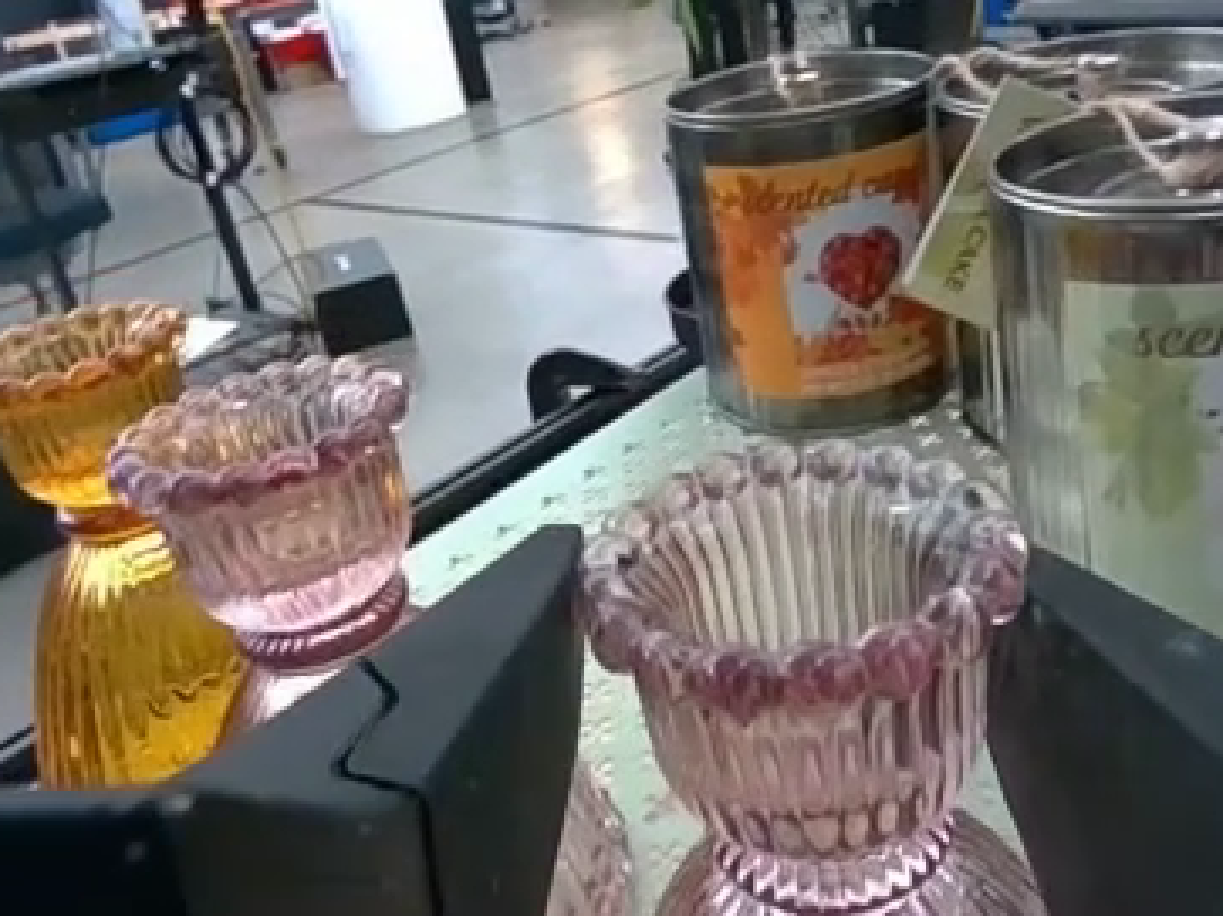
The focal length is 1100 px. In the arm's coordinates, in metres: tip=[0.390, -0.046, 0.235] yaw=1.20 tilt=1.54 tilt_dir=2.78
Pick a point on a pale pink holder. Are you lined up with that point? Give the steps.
Pale pink holder: pixel (815, 670)
Where the gripper would land if lowered straight down: (783, 591)
Offset right in the picture ≈ 0.001 m
Offset up in the picture ≈ -0.024 m
Picture right, in the arm's axes = (cos(yaw), sin(yaw)) = (cos(1.20), sin(1.20)) = (0.362, 0.932)
Picture up, in the arm's axes = (-sin(yaw), cos(yaw)) = (-0.932, 0.362)
Move = offset right × picture right + offset up × picture up = 0.001 × (0.362, 0.932) + (-0.024) × (-0.932, 0.362) = (0.023, -0.008) m
Target = tip + move = (0.390, -0.046) + (0.023, -0.008) = (0.413, -0.054) m
Distance to move = √(0.023² + (-0.008)²) = 0.024 m
Lined up (within 0.02 m)? 0.024 ≥ 0.02, so no
